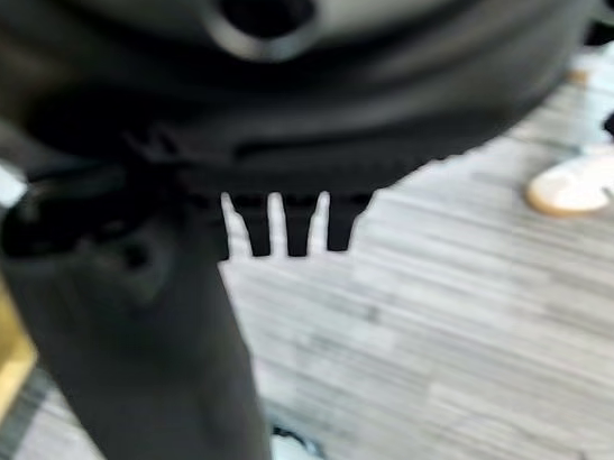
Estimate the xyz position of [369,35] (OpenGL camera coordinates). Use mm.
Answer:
(8, 24, -45)

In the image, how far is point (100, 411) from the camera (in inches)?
2.12

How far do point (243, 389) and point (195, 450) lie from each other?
0.01 m

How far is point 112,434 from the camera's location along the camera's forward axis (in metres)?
0.06

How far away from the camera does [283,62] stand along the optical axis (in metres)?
0.05

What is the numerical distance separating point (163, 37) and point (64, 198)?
31 millimetres

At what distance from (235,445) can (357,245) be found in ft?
1.94

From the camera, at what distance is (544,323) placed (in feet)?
1.87

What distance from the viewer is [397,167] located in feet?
0.21

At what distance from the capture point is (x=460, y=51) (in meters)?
0.05

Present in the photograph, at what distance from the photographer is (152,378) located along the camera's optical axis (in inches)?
2.11

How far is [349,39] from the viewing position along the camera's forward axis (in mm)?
45

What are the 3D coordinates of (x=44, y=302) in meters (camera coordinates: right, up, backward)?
(-0.038, -0.011, -0.047)

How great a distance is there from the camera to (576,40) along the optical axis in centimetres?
5.3

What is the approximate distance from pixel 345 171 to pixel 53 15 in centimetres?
4.5

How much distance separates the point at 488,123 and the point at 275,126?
0.03 meters

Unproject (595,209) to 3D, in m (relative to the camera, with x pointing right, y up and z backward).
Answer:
(0.521, 0.036, -0.635)
